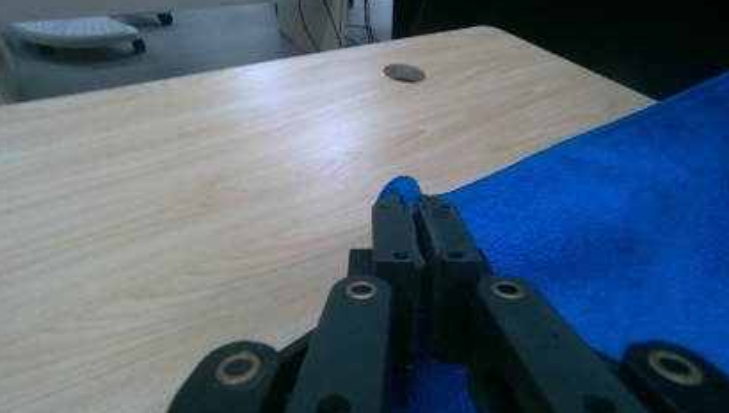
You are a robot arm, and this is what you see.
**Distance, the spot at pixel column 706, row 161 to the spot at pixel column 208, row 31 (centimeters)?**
approx. 208.2 centimeters

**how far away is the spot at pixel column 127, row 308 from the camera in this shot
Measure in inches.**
approx. 7.8 inches

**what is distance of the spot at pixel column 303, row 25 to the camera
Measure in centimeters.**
approx. 177.4 centimeters

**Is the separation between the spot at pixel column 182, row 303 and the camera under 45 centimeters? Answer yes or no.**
yes

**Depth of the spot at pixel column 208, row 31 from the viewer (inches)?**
approx. 73.6 inches

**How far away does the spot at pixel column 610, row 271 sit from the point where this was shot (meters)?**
approx. 0.158 meters

